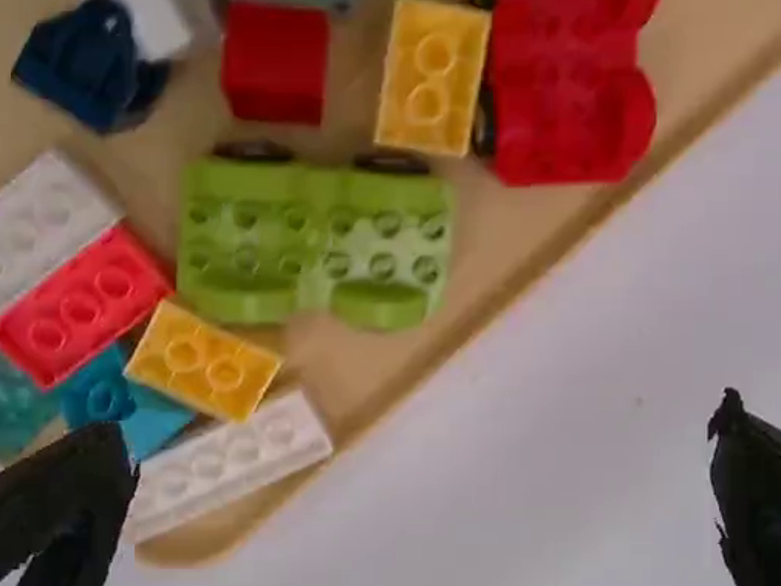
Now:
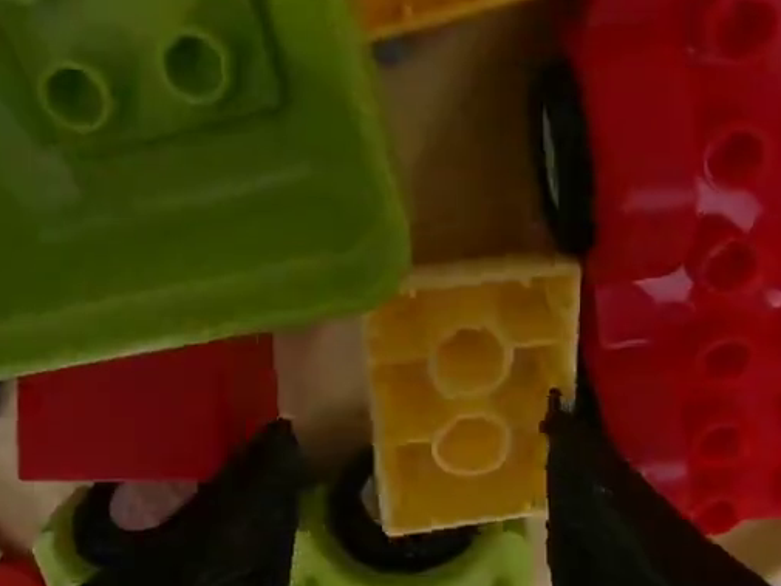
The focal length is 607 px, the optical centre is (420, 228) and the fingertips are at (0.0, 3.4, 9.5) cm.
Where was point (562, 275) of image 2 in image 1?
[481, 17]
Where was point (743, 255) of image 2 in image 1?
[554, 23]
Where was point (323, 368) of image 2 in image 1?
[347, 104]
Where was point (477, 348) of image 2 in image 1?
[439, 49]
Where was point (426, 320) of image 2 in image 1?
[419, 27]
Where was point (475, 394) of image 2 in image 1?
[434, 74]
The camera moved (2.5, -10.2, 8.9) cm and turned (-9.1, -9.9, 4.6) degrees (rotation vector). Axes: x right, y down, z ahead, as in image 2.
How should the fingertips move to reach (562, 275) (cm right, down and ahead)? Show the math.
Match in image 1: (481, 17)
Lens distortion: small
With the camera's turn undone = (481, 17) rotated by (9.1, 9.9, -4.6) degrees = (575, -117)
Disparity in y = -117 - 275 = -392 px
Pixels from centre = -117 - 228 = -345 px
Depth = (focal length * move down - pixels from centre * move ahead) / disparity = (607 * (-10.2) - (-345) * 8.9) / (-392) = (-6191.4 - (-3070.5)) / (-392) = -3120.9 / (-392) = 8.0 cm
Right of the camera = (x - centre x) * depth / focal length = (562 - 420) * 8.0 / 607 = 1.9 cm
Down from the camera = (y - centre y) * depth / focal length = (275 - 228) * 8.0 / 607 = 0.6 cm
From the fingertips = (right, down, depth) - fingertips = (1.9, 0.6, 8.0) - (0.0, 3.4, 9.5) = (1.9, -2.8, -1.5) cm
Between the fingers? no
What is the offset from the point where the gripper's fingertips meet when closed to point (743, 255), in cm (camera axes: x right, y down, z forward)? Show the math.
Match in image 1: (554, 23)
Lens distortion: small
With the camera's turn undone = (554, 23) rotated by (9.1, 9.9, -4.6) degrees = (661, -123)
Disparity in y = -123 - 255 = -378 px
Pixels from centre = -123 - 228 = -351 px
Depth = (focal length * move down - pixels from centre * move ahead) / disparity = (607 * (-10.2) - (-351) * 8.9) / (-378) = (-6191.4 - (-3123.9)) / (-378) = -3067.5 / (-378) = 8.1 cm
Right of the camera = (x - centre x) * depth / focal length = (743 - 420) * 8.1 / 607 = 4.3 cm
Down from the camera = (y - centre y) * depth / focal length = (255 - 228) * 8.1 / 607 = 0.4 cm
From the fingertips = (right, down, depth) - fingertips = (4.3, 0.4, 8.1) - (0.0, 3.4, 9.5) = (4.3, -3.0, -1.4) cm
Between the fingers? no
